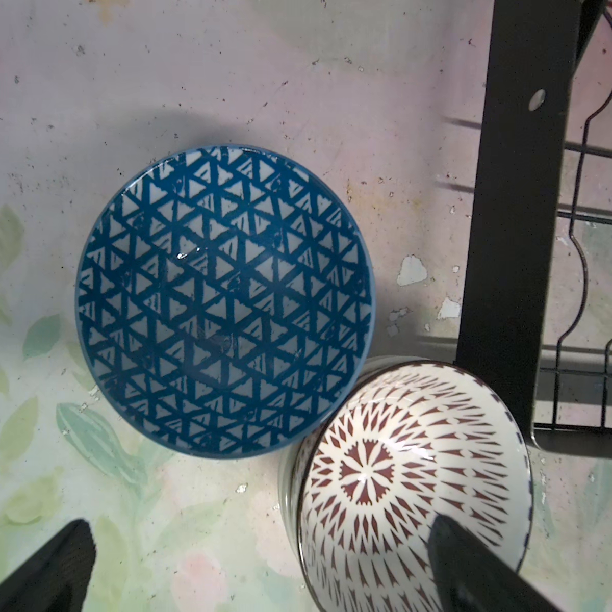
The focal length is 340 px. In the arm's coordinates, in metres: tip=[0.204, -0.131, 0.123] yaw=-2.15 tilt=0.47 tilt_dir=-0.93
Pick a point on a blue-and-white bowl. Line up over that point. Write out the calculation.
Blue-and-white bowl: at (226, 301)
Where the gripper would land: (243, 468)
Error right in the image ≈ -0.003 m
Error up in the image ≈ 0.060 m
Image right, in the arm's axes = (cos(yaw), sin(yaw)) = (cos(-2.15), sin(-2.15)) = (-0.547, -0.837)
Image up, in the arm's axes = (-sin(yaw), cos(yaw)) = (0.837, -0.547)
Move = error right × image right + error up × image up = -0.003 × (-0.547, -0.837) + 0.060 × (0.837, -0.547) = (0.052, -0.030) m
Target = tip + move = (0.204, -0.131) + (0.052, -0.030) = (0.256, -0.161) m
Distance to move = √(0.052² + (-0.030)²) = 0.060 m
Lined up before the move (within 0.02 m)? 0.060 ≥ 0.02, so no
